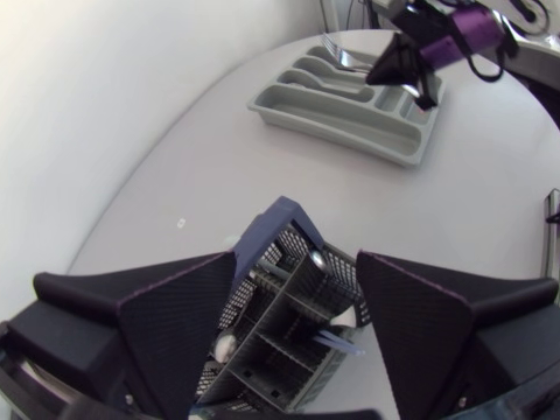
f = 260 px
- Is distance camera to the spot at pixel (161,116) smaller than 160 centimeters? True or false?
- true
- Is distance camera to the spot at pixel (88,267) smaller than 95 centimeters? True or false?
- true
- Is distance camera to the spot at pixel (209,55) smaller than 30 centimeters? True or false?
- false
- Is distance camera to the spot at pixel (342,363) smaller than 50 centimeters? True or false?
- true
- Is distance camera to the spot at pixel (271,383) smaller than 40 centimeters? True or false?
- true
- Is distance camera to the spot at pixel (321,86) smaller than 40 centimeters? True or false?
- false
